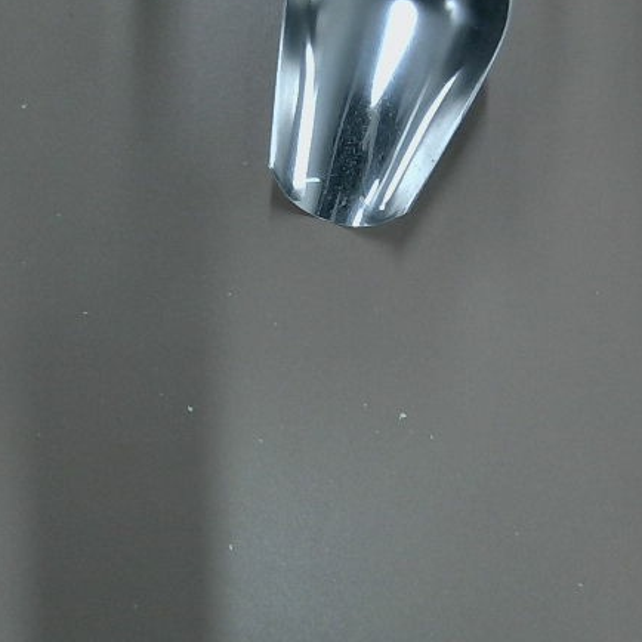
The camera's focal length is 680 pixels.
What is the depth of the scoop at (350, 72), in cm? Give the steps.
Actual span: about 9.1 cm
Opposite edges: (279, 65), (481, 85)
Span in the image = sqrt((481 - 279)^2 + (85 - 65)^2) = 203 px
Distance from the camera = focal length * actual span / span in the image = 680 * 9.1 / 203 = 30.5 cm
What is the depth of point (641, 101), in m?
0.34
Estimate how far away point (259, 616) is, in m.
0.33
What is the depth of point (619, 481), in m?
0.34
